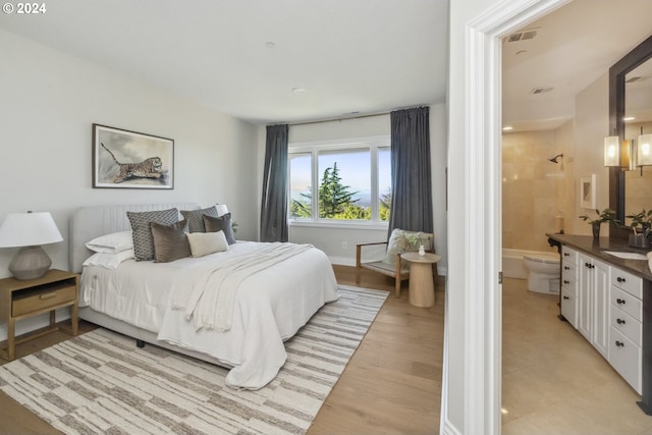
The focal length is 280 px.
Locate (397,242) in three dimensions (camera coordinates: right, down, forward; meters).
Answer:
(1.00, 0.36, 3.86)

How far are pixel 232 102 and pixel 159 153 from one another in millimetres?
1232

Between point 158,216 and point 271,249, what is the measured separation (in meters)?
1.23

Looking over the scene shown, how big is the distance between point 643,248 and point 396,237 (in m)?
2.30

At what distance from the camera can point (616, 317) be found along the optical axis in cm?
181

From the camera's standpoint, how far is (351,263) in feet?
15.7

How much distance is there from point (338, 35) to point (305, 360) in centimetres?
264

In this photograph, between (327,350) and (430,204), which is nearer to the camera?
(327,350)

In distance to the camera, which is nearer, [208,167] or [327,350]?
[327,350]

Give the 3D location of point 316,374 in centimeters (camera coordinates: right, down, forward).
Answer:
(-7, 108, 191)

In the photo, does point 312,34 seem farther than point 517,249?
No

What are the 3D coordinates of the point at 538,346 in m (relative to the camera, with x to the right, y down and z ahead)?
(1.72, 1.05, 2.24)

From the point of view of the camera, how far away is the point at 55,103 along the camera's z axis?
2.54 m

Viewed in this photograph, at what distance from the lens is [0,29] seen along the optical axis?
2223 millimetres

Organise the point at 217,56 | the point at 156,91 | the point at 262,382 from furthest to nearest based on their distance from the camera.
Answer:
the point at 156,91 > the point at 217,56 > the point at 262,382

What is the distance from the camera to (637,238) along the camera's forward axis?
2.10 m

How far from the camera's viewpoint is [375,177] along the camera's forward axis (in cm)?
465

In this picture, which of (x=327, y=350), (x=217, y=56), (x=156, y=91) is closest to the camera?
(x=327, y=350)

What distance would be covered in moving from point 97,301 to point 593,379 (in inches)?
151

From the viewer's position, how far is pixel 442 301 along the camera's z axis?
322 centimetres

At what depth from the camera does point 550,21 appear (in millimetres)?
2008

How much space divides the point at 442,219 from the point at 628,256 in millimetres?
2330

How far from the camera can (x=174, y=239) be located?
2.59m
